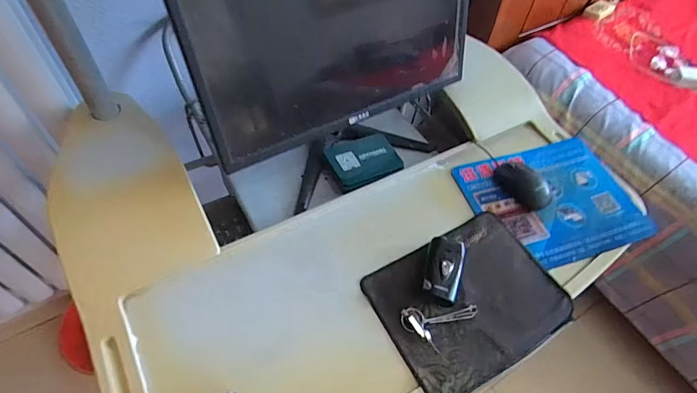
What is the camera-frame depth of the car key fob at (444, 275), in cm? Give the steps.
Opposite edges: (455, 238), (441, 303)
True size parallel to the image plane ~ 9.1 cm
Apparent size = sqrt((455 - 441)**2 + (303 - 238)**2) = 66 px
Focal length ~ 410 px
Distance = focal length * true size / apparent size = 410 * 9.1 / 66 = 56.5 cm
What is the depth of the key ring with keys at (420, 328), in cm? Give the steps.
Opposite edges: (400, 315), (478, 312)
True size parallel to the image plane ~ 9.9 cm
Apparent size = sqrt((478 - 400)**2 + (315 - 312)**2) = 78 px
Distance = focal length * true size / apparent size = 410 * 9.9 / 78 = 52.0 cm
